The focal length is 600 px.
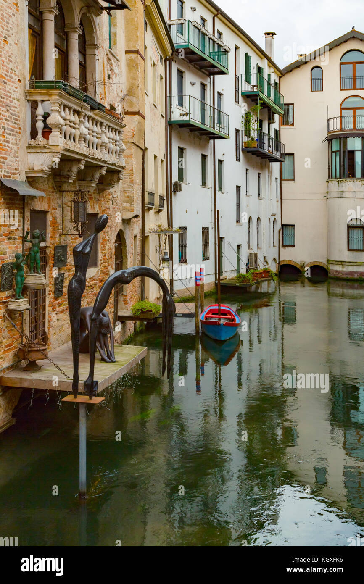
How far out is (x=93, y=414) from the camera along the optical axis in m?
12.9

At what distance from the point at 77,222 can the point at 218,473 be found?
605cm

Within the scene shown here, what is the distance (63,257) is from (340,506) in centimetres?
735

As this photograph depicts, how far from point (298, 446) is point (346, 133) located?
32.0m

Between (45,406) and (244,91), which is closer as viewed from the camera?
(45,406)

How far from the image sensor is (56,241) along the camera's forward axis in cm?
1252

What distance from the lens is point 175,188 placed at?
1017 inches

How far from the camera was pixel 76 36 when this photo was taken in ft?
42.9

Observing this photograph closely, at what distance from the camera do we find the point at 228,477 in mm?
9914

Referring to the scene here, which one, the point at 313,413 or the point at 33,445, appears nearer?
the point at 33,445

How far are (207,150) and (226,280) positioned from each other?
7317 mm

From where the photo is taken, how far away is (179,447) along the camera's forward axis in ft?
36.5

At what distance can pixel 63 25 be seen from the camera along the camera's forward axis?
12922mm

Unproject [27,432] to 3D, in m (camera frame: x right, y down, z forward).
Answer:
(-2.87, 2.60, 11.08)

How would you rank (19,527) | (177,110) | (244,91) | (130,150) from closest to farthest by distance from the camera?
(19,527) → (130,150) → (177,110) → (244,91)

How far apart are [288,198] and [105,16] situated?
98.2 feet

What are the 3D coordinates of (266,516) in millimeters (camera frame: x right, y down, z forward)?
(1225, 3257, 8656)

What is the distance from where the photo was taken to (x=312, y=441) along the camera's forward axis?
1162 centimetres

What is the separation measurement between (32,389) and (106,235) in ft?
19.7

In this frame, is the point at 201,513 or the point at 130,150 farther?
the point at 130,150

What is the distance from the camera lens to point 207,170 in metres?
30.8

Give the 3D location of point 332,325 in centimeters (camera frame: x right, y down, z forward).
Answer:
(594, 132, 2364)

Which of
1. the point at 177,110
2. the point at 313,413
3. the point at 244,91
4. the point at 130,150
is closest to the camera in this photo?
the point at 313,413
